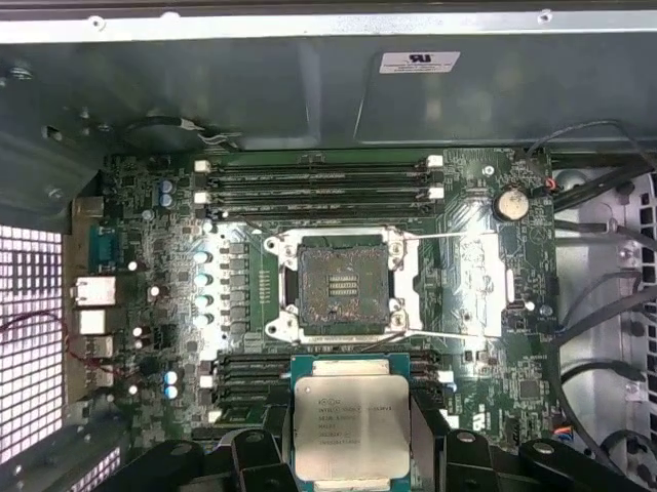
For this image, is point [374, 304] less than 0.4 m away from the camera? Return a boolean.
True

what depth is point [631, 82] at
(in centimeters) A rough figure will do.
Roughly 17 cm from the viewpoint.

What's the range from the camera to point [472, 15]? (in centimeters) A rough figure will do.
It's roughly 12 cm from the lens.

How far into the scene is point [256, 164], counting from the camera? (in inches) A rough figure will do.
It's 11 in away.

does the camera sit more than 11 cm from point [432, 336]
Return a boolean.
True

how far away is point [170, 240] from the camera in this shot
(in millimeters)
I'd say 271 mm.

